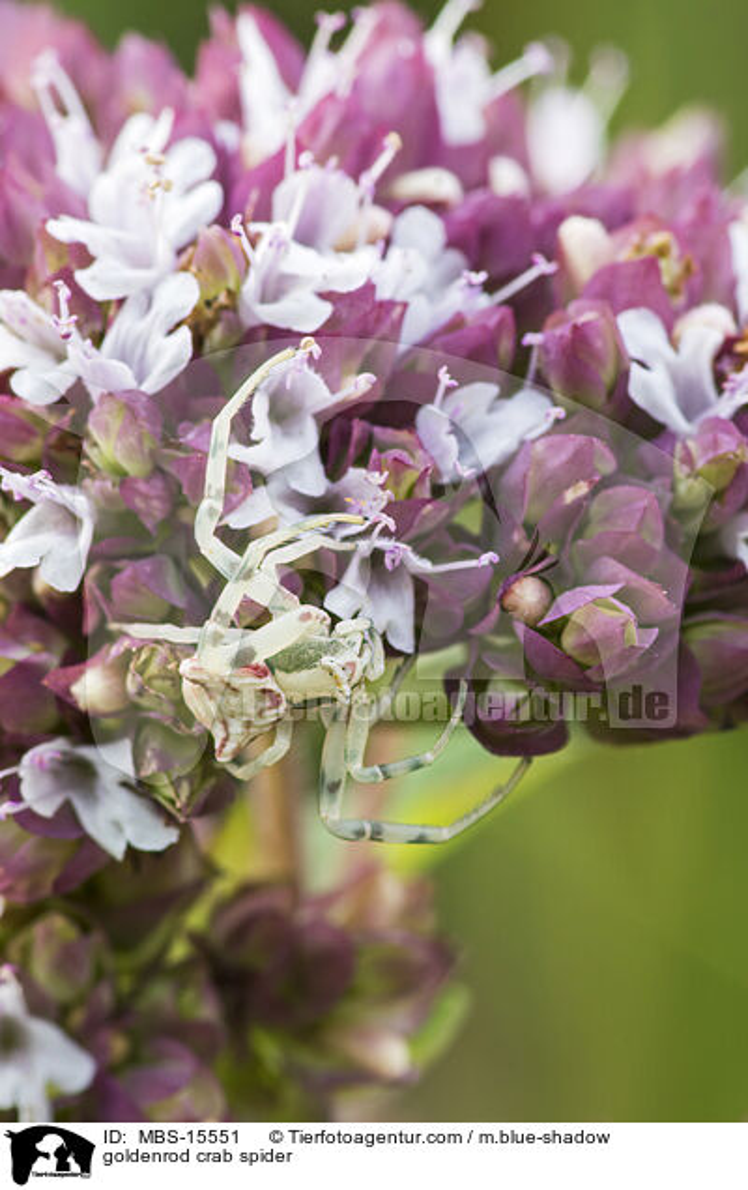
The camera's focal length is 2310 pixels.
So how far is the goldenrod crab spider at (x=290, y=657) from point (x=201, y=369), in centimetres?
~1 cm
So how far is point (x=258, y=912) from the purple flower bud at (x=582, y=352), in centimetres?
~3 cm
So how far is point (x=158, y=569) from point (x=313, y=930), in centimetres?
~2 cm
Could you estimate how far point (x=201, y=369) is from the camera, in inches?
Point (x=201, y=369) sits about 3 in away.
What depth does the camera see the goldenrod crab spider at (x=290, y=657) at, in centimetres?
Depth: 8 cm.
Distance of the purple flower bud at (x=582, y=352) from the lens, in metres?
I'd say 0.08 m.
